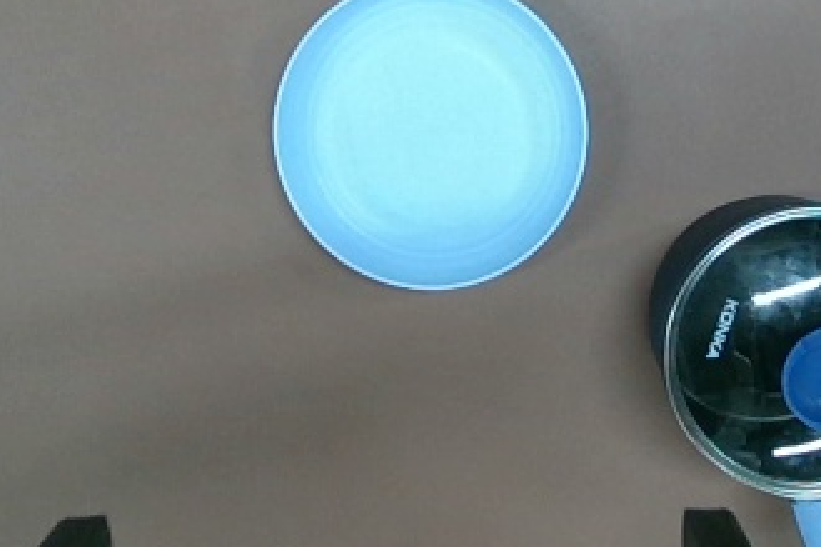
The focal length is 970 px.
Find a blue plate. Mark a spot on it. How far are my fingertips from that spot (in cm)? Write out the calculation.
Where the fingertips would meet: pixel (399, 530), depth ≈ 16.4 cm
Blue plate: pixel (430, 131), depth ≈ 63.1 cm
Forward = object depth - fingertip depth = 63.1 - 16.4 = 46.7 cm
Right of the fingertips ≈ -1.0 cm
Down from the fingertips ≈ -9.1 cm
Straight-line distance = √(forward² + right² + down²) = √(46.7² + (-1.0)² + (-9.1)²) = 47.6 cm
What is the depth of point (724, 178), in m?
0.634
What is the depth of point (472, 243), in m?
0.634
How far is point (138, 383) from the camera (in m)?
0.659
